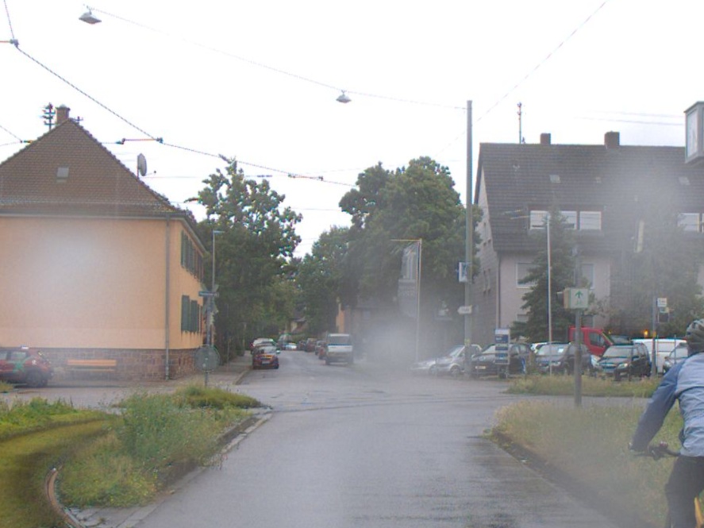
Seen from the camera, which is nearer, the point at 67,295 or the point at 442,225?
the point at 67,295

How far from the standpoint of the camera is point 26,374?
1961 inches

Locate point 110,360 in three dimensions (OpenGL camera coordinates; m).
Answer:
(-10.19, -3.90, -54.29)

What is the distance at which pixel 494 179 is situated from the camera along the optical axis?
79958 mm

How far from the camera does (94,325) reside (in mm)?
54482

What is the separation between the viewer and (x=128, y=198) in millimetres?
55550

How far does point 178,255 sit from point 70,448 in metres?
37.1

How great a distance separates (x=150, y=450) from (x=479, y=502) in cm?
366

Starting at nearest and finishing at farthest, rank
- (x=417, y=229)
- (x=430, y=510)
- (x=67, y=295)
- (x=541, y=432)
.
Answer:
(x=430, y=510) → (x=541, y=432) → (x=67, y=295) → (x=417, y=229)

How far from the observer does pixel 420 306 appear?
2729 inches

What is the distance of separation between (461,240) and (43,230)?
25510mm

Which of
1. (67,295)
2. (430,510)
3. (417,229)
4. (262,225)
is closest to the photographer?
(430,510)

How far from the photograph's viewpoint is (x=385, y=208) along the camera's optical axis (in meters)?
77.9

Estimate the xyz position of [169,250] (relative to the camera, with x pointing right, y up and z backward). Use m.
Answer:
(-7.77, 0.52, -54.85)

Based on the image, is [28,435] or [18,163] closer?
[28,435]

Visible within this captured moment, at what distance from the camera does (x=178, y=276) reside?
54762 millimetres

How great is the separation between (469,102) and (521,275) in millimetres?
20151

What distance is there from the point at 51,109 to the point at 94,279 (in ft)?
39.2

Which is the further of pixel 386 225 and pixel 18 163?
pixel 386 225

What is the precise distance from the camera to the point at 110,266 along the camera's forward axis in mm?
54640

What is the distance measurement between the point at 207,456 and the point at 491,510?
16.0 ft

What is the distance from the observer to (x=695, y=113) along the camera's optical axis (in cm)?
1912

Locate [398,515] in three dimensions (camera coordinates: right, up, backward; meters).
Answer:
(0.43, -2.23, -11.85)
